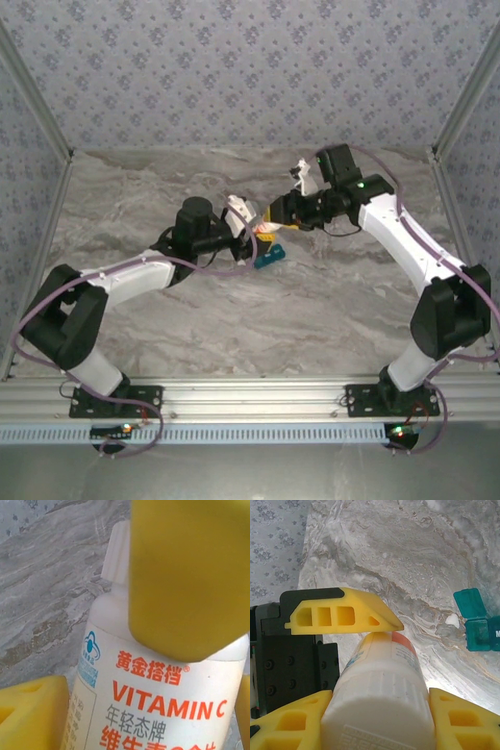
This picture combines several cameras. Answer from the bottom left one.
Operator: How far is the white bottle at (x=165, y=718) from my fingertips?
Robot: about 0.036 m
